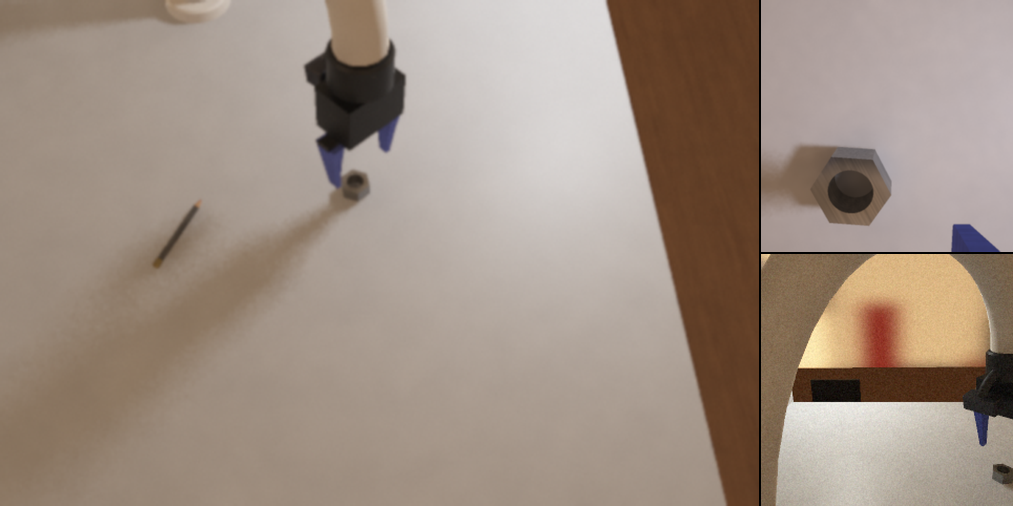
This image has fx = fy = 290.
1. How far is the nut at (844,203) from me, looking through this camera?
140 millimeters
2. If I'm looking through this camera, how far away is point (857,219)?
133 millimeters
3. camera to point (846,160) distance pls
127 millimeters
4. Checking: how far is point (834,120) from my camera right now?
141 millimeters
